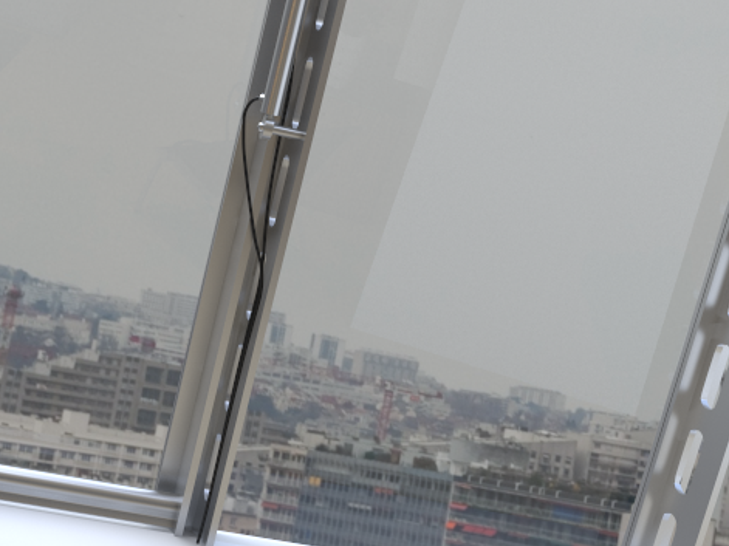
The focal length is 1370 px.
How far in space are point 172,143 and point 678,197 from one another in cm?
163

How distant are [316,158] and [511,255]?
0.71 meters

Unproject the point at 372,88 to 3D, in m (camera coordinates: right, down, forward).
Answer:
(0.02, -0.56, 4.21)

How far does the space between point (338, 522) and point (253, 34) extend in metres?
1.61

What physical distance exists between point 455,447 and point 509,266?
2.05 feet

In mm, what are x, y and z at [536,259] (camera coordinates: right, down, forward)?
(542, -44, 4459)

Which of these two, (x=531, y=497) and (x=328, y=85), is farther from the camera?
(x=531, y=497)

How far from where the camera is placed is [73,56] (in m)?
3.99

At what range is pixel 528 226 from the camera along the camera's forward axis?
14.5ft

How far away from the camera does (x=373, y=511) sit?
4542 millimetres

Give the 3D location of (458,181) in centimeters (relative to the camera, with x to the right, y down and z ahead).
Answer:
(29, -28, 434)

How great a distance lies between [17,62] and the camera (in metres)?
3.96

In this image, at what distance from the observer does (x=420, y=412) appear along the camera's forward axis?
4497mm

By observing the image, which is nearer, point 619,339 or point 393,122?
point 393,122

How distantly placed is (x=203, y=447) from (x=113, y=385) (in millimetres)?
348

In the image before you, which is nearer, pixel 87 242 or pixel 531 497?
pixel 87 242

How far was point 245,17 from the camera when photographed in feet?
13.4

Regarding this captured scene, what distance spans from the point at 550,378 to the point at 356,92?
1150mm

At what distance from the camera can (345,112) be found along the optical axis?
13.8ft

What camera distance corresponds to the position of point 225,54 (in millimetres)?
4087

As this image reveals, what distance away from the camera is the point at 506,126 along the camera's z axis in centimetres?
433
